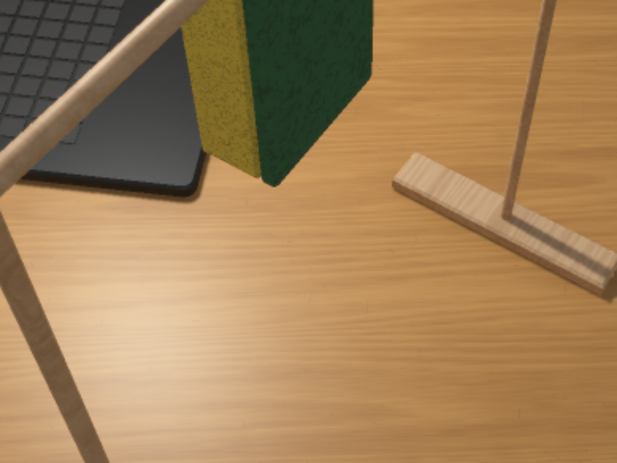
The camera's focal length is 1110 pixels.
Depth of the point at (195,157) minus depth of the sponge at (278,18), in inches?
17.3 inches
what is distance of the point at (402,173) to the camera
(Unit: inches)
29.8 inches
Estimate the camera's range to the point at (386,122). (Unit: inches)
31.5 inches
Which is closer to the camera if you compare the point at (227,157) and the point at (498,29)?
The point at (227,157)
